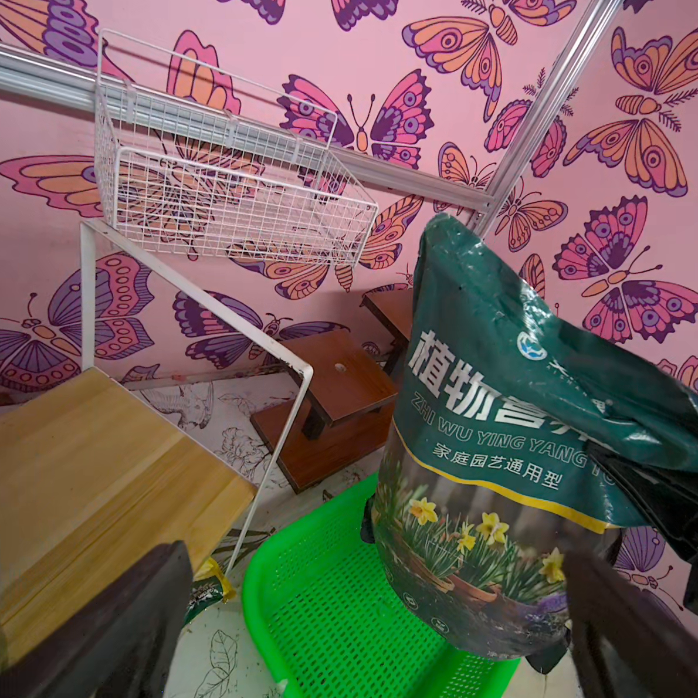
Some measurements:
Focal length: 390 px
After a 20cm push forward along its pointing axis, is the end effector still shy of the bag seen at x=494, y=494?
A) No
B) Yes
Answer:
A
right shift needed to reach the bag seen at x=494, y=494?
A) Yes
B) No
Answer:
A
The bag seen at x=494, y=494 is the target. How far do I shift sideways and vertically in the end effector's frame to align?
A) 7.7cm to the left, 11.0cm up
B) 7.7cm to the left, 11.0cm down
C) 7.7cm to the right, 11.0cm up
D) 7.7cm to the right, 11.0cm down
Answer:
D
